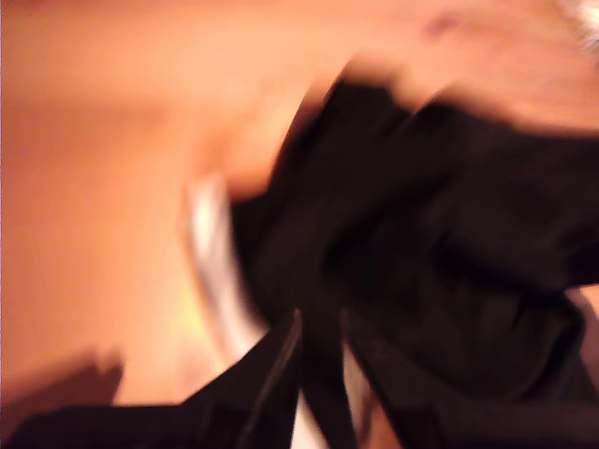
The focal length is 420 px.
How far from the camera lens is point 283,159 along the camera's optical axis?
34.1cm

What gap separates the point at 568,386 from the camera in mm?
339

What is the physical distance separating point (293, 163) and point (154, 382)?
0.605 ft

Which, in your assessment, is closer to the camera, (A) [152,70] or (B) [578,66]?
(A) [152,70]

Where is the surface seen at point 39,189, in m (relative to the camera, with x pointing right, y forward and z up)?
(-0.167, 0.264, 0.027)

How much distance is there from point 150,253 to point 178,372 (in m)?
0.077

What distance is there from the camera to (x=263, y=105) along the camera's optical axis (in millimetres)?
357

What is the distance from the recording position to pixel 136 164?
293mm

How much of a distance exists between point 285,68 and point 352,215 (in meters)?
0.161

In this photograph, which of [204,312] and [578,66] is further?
[578,66]

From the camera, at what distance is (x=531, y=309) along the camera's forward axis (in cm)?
35.5

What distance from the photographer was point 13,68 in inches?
11.39

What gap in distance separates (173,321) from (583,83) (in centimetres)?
61.4

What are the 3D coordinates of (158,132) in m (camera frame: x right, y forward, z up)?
(-0.110, 0.310, 0.074)

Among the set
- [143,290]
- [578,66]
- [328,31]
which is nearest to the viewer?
[143,290]

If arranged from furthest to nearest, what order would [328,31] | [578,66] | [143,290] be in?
[578,66] > [328,31] > [143,290]

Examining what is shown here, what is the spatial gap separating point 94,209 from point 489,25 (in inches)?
20.60

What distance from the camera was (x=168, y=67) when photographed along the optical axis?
0.336 meters

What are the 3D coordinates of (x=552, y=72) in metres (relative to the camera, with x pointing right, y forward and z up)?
(0.319, 0.559, 0.212)

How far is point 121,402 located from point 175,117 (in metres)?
0.201

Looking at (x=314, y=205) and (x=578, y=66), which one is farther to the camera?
(x=578, y=66)

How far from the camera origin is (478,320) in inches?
13.01

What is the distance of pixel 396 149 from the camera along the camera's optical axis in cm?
33.8
